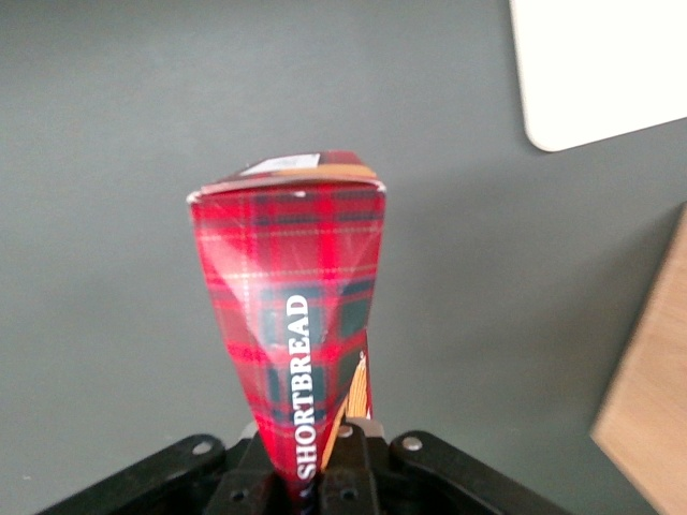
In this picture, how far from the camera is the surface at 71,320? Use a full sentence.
The z-distance from the camera to the surface at 71,320 is 0.515m.

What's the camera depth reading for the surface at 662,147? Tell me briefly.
The depth at the surface at 662,147 is 0.489m.

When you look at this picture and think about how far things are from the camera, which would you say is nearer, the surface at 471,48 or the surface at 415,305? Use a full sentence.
Of the surface at 471,48 and the surface at 415,305, the one in front from the camera's view is the surface at 471,48.

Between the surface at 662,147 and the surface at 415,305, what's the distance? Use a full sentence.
Measured point to point, the surface at 662,147 and the surface at 415,305 are 0.346m apart.

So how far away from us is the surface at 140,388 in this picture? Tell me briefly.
The surface at 140,388 appears at a camera distance of 0.550m.

